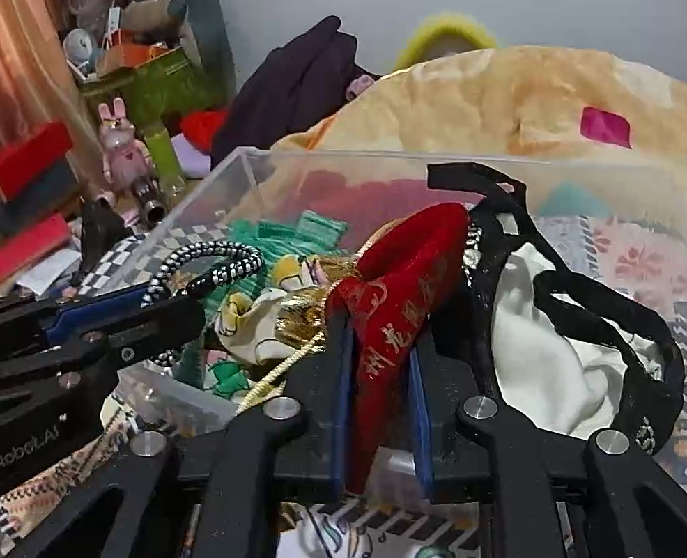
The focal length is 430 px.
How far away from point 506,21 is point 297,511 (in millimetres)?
1482

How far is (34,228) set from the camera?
799 millimetres

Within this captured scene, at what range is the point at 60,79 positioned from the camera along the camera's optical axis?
1336 mm

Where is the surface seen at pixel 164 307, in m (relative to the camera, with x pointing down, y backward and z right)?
(0.012, -0.148, -0.065)

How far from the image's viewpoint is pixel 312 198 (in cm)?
26.0

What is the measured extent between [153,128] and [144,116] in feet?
1.81

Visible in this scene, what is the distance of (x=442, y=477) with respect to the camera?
2.64 inches

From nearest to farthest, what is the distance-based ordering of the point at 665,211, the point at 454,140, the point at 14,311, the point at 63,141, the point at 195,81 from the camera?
the point at 14,311
the point at 665,211
the point at 454,140
the point at 63,141
the point at 195,81

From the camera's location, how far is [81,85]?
1376mm

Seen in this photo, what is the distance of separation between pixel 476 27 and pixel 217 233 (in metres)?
1.37

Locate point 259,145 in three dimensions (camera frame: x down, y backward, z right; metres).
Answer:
(-0.247, -0.775, -0.161)

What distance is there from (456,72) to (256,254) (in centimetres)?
63.5

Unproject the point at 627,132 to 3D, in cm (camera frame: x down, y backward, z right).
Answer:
(-21.2, -52.5, 43.3)

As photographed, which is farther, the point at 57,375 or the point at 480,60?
the point at 480,60

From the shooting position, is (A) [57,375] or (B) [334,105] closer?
(A) [57,375]

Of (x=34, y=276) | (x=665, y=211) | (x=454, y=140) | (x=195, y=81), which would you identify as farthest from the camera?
(x=195, y=81)

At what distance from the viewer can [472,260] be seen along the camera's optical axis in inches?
5.66

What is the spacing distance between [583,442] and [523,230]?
104 mm

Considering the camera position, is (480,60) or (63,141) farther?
(63,141)

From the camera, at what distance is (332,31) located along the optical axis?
872mm

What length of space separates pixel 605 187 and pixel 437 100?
21.40 inches

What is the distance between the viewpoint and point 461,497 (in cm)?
6.9

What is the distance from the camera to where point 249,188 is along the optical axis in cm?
26.9
